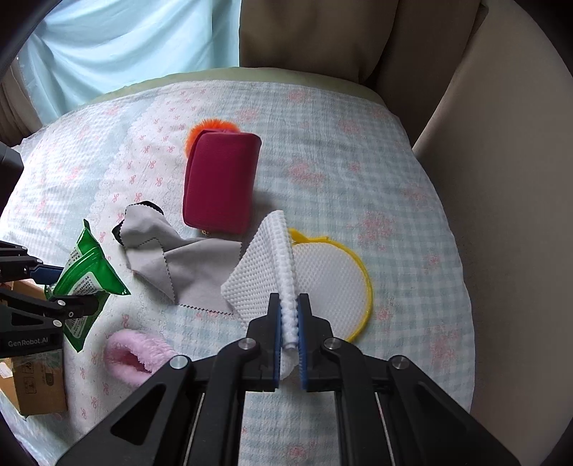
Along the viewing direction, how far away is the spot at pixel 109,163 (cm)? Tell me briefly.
Roughly 25.7 cm from the viewpoint.
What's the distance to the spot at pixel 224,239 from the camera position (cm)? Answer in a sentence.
The camera is 21.0 cm from the spot at pixel 224,239.
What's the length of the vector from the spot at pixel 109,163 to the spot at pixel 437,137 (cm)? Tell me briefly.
roughly 74.5 cm
